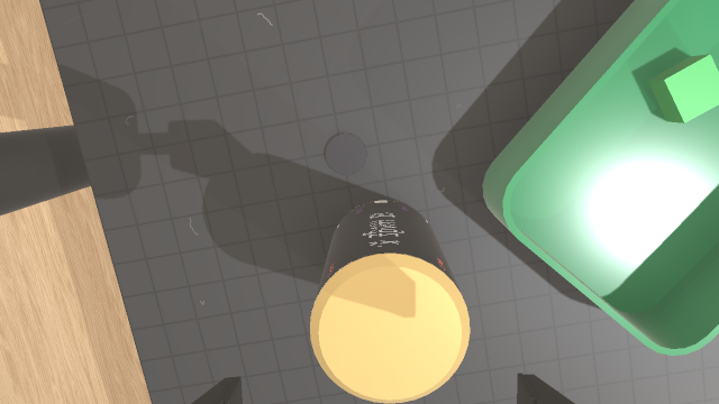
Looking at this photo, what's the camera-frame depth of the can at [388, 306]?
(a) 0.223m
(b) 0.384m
(a)
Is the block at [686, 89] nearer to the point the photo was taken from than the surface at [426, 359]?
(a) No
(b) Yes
(a)
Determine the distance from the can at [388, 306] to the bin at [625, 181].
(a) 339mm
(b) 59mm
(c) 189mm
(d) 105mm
(c)
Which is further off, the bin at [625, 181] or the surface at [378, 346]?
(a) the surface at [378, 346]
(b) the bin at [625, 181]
(b)
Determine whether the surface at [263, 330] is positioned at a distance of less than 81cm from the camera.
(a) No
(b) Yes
(b)
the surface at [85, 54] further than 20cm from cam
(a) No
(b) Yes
(b)
